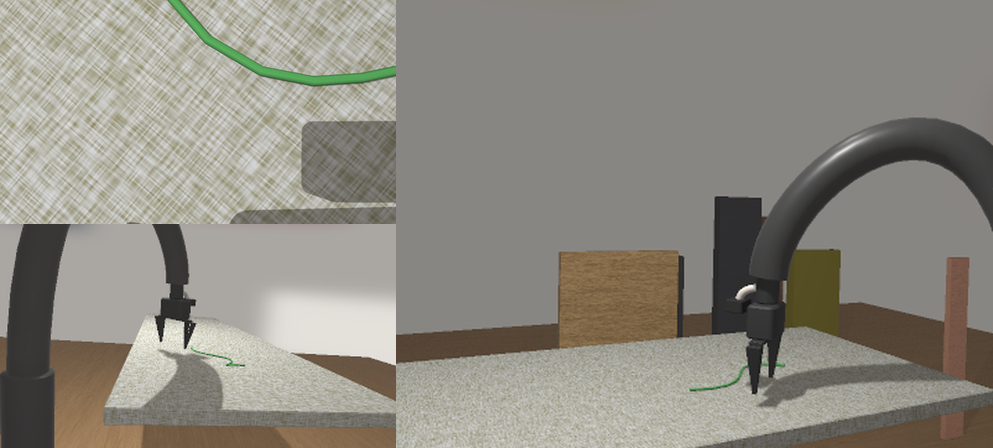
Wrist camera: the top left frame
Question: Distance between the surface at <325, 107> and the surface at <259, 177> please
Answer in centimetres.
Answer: Roughly 5.1 cm.

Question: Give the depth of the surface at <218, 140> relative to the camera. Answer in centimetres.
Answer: Somewhere near 14.8 cm.

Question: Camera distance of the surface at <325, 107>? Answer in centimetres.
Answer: I'd say 14.6 cm.

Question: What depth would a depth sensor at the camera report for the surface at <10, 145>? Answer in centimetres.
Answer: It's 15.4 cm away.

